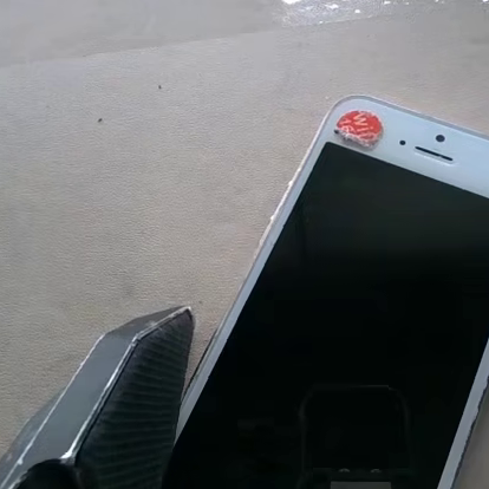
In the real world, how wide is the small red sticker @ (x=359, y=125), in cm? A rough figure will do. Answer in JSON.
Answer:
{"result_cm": 1}
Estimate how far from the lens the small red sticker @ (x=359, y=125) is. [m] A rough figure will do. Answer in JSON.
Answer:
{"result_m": 0.12}
